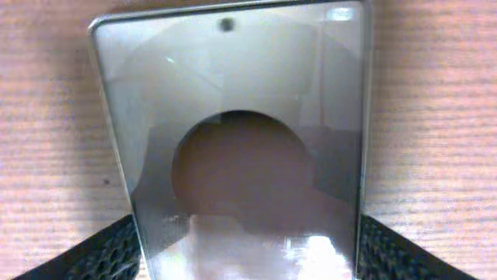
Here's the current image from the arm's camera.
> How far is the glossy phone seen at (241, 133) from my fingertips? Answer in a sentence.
Distance from the claw tips to the glossy phone seen at (241, 133) is estimated at 3.8 centimetres.
